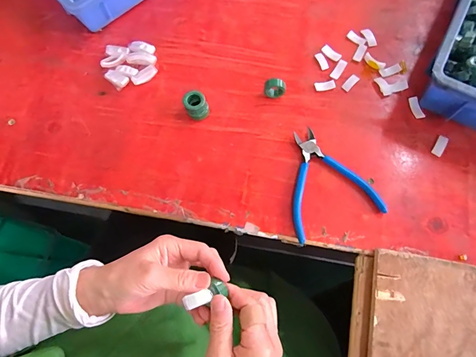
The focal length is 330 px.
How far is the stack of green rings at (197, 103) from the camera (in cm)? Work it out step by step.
Edges: (189, 91), (203, 119)
Real span ~ 4.4 cm
Span in the image = sqrt((203 - 189)**2 + (119 - 91)**2) = 31 px
Distance = focal length * real span / span in the image = 330 * 4.4 / 31 = 46.8 cm
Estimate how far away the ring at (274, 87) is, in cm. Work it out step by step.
Edges: (263, 88), (285, 88)
Real span ~ 3.1 cm
Span in the image = 285 - 263 = 22 px
Distance = focal length * real span / span in the image = 330 * 3.1 / 22 = 46.5 cm
